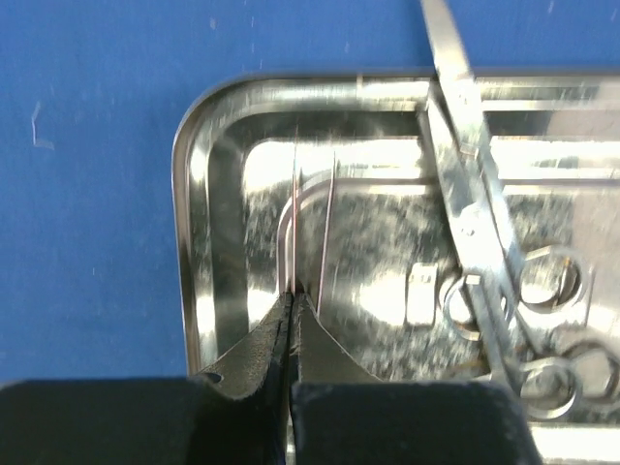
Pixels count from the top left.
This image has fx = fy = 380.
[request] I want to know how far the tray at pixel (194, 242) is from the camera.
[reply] 15.0 cm.
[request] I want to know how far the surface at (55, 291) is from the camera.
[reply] 15.8 cm.
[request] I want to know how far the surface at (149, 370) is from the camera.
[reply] 16.4 cm.
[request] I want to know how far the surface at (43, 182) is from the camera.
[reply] 14.9 cm.
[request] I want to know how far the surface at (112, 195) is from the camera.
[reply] 14.9 cm.
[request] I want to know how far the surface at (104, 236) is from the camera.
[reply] 15.2 cm.
